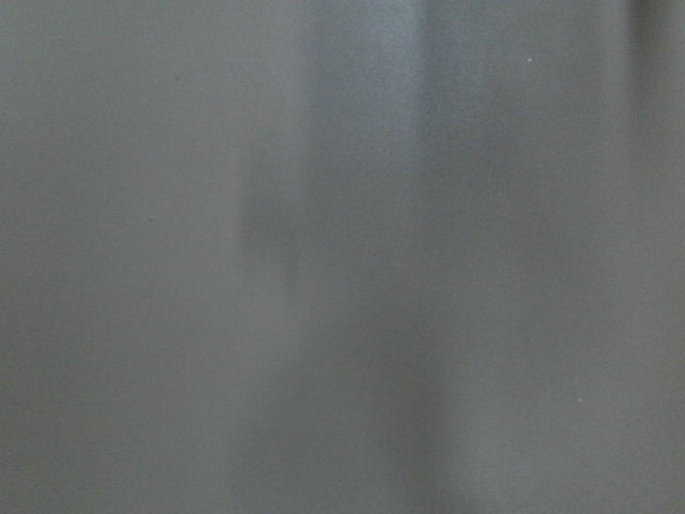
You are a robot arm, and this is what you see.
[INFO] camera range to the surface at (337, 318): 30.8 centimeters
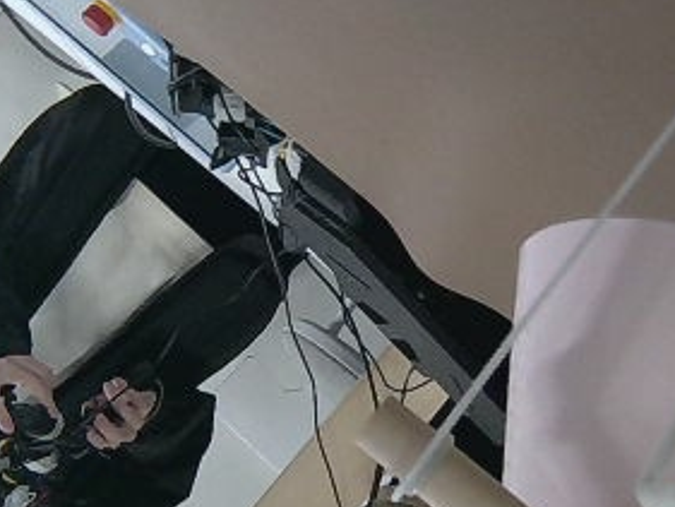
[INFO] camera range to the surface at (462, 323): 75.0 centimeters
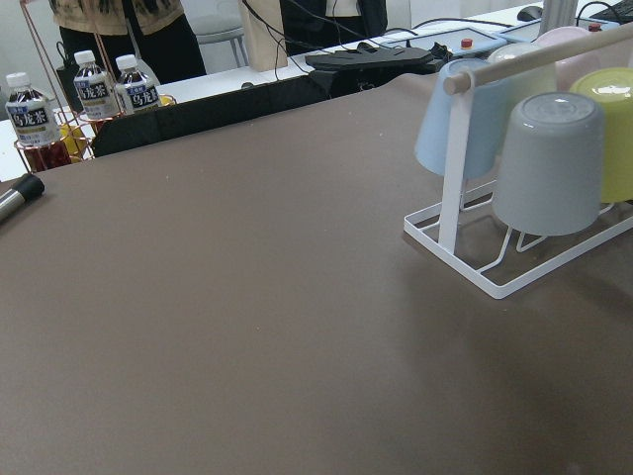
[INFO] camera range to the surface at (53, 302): 43.8 centimeters
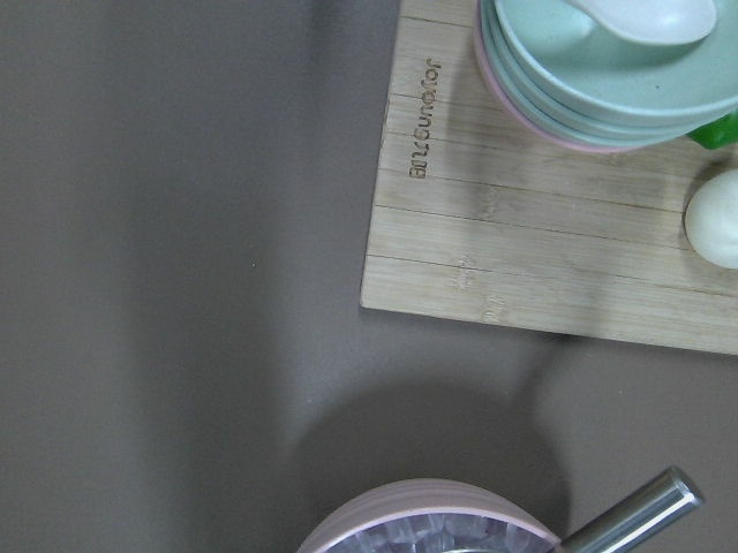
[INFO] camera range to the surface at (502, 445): 36.1 centimeters
